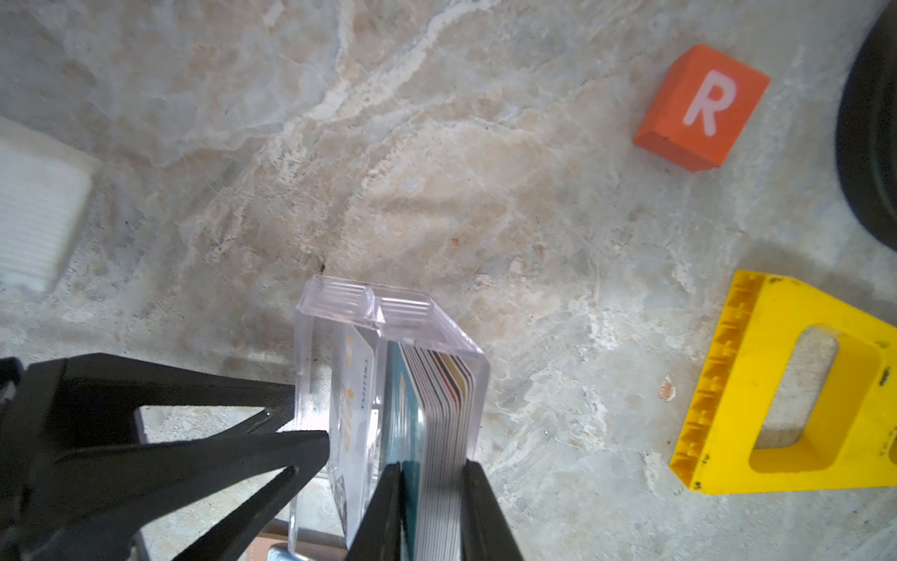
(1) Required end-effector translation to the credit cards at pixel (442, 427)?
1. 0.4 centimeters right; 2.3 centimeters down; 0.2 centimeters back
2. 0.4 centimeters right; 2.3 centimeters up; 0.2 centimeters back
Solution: 2
